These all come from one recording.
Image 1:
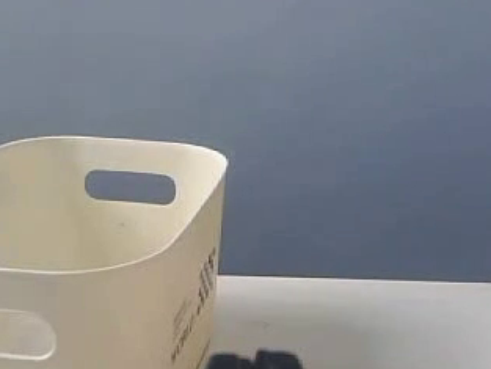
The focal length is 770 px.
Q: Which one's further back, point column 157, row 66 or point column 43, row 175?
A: point column 157, row 66
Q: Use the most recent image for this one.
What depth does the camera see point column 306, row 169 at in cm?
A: about 101.0 cm
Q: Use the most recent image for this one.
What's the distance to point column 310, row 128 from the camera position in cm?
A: about 99.3 cm
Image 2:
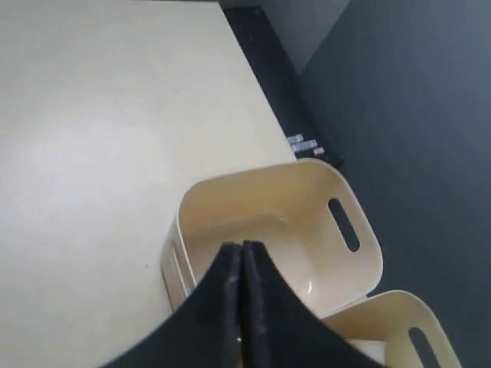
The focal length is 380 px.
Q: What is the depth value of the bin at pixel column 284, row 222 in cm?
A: about 61.4 cm
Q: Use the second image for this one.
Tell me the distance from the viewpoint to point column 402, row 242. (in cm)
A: about 92.1 cm
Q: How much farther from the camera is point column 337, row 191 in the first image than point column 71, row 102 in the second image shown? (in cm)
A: 43.3 cm
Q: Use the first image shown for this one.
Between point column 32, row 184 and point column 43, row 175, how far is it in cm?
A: about 1.2 cm
